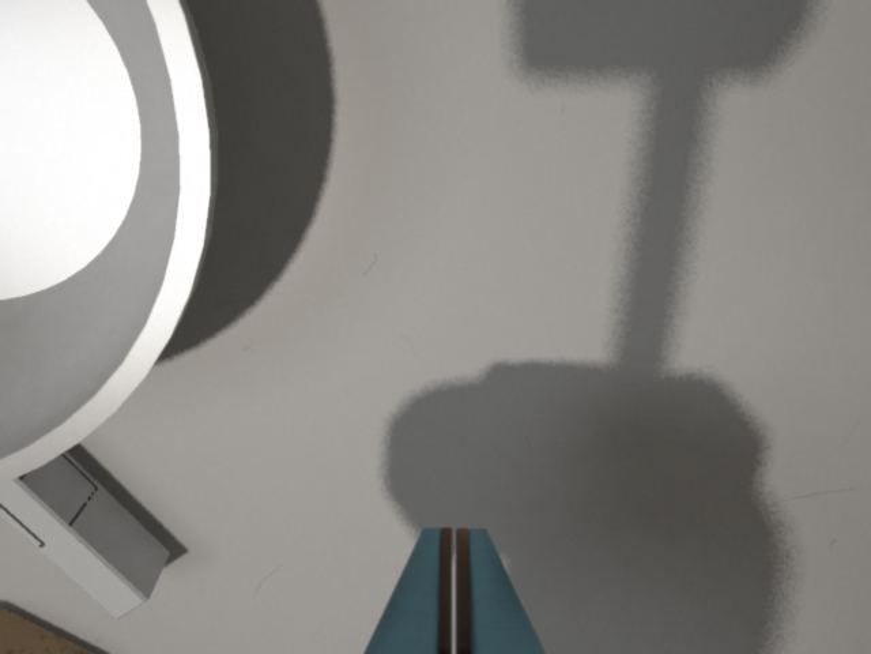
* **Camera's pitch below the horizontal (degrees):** 71
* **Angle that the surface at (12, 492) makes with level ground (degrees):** 1
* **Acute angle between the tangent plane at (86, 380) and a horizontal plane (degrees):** 74
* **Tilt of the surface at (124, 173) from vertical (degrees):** 90
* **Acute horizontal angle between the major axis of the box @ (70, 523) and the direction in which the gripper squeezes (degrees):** 56
